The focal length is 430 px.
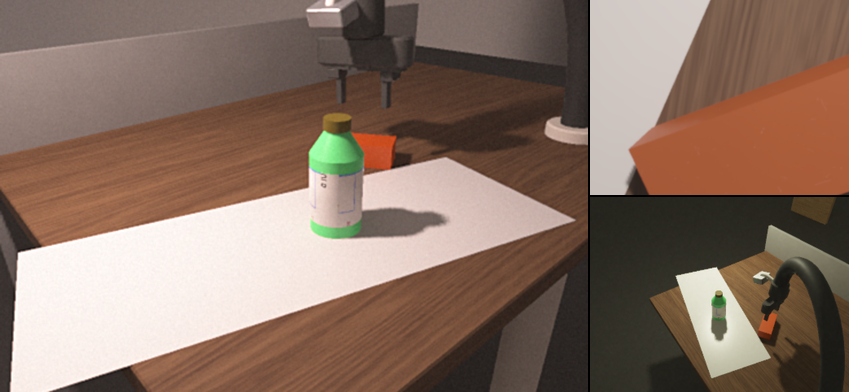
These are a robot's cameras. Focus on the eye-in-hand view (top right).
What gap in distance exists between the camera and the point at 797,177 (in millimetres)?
180

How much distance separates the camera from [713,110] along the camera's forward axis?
7.84 inches

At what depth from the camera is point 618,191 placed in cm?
23.2

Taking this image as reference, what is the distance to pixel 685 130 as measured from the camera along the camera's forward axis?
0.183 m

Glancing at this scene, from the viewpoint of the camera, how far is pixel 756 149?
0.591 ft

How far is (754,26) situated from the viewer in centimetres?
20.6

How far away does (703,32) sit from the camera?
0.209 meters
